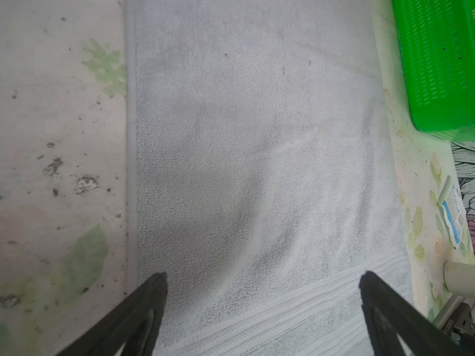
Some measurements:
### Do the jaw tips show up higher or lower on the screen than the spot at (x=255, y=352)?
higher

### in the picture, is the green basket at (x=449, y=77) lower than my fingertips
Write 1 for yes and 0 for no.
0

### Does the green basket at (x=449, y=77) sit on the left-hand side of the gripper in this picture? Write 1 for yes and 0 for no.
0

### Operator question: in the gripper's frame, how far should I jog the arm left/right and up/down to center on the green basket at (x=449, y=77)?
28.4cm right, then 7.0cm up

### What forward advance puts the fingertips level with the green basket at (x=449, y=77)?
26.5cm

